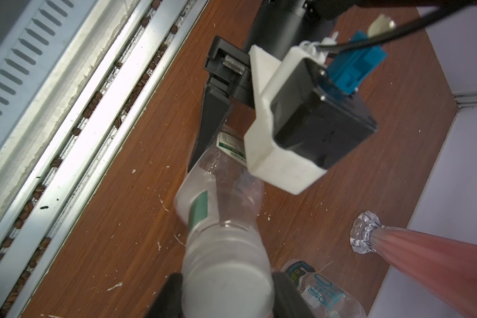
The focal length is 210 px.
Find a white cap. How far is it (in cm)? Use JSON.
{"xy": [227, 281], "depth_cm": 8.2}
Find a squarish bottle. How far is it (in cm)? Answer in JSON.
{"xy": [337, 310], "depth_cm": 30.2}
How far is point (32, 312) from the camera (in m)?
0.24
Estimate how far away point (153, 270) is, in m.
0.30
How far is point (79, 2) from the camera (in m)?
0.22
